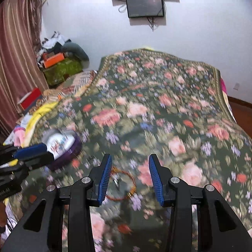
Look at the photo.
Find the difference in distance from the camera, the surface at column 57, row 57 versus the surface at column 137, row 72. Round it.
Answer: Just about 52 cm.
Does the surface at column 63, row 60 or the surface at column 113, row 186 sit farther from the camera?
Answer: the surface at column 63, row 60
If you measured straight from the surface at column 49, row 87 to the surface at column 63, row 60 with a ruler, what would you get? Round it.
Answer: It comes to 54 cm.
